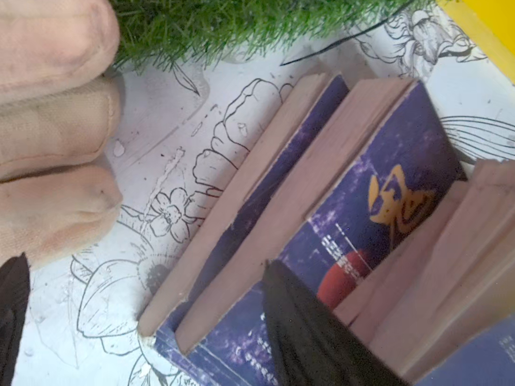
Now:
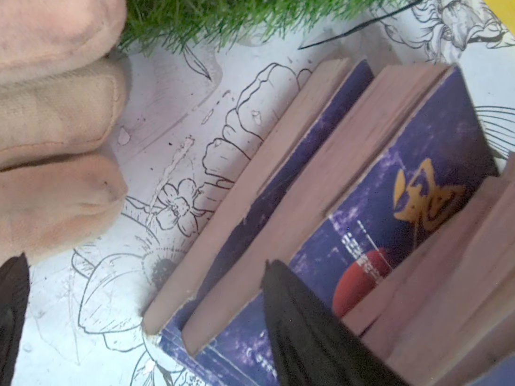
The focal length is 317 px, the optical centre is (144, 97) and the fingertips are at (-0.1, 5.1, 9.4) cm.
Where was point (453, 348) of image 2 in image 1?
[423, 338]
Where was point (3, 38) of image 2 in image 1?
[10, 61]
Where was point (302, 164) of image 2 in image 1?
[284, 172]
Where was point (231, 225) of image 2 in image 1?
[220, 230]
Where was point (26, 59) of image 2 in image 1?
[30, 79]
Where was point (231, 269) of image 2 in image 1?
[221, 272]
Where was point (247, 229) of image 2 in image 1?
[235, 234]
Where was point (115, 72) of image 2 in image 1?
[110, 89]
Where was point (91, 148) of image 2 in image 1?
[89, 160]
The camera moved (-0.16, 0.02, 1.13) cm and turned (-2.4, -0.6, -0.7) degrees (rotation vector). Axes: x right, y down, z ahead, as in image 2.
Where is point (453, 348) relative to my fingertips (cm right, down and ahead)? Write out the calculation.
Match in image 1: (423, 338)
Lens distortion: small
Without the rotation = (423, 338) rotated by (2.4, 0.6, 0.7) degrees = (417, 323)
Disparity in x = 417 - 453 = -36 px
Pixels from centre = 417 - 144 = 273 px
Depth = (focal length × move right - pixels from centre × move ahead) / disparity = (317 × (-0.16) - 273 × 1.13) / (-36) = (-50.72 - 308.49) / (-36) = -359.21 / (-36) = 10.0 cm
Right of the camera ≈ 9.8 cm
Down from the camera ≈ 7.4 cm
From the fingertips = (right, down, depth) - fingertips = (9.8, 7.4, 10.0) - (-0.1, 5.1, 9.4) = (9.9, 2.3, 0.6) cm
If I closed now, would that point be between the fingertips? no
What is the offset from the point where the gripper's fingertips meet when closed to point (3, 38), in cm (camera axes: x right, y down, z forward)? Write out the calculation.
Match in image 1: (10, 61)
Lens distortion: small
Without the rotation = (10, 61) rotated by (2.4, 0.6, 0.7) degrees = (14, 46)
Disparity in x = 14 - 3 = 11 px
Pixels from centre = 14 - 144 = -130 px
Depth = (focal length × move right - pixels from centre × move ahead) / disparity = (317 × (-0.16) - (-130) × 1.13) / 11 = (-50.72 - (-146.9)) / 11 = 96.18 / 11 = 8.7 cm
Right of the camera = (x - centre x) × depth / focal length = (3 - 144) × 8.7 / 317 = -3.9 cm
Down from the camera = (y - centre y) × depth / focal length = (38 - 97) × 8.7 / 317 = -1.6 cm
From the fingertips = (right, down, depth) - fingertips = (-3.9, -1.6, 8.7) - (-0.1, 5.1, 9.4) = (-3.8, -6.7, -0.7) cm
If I closed now, would that point be between the fingertips? no
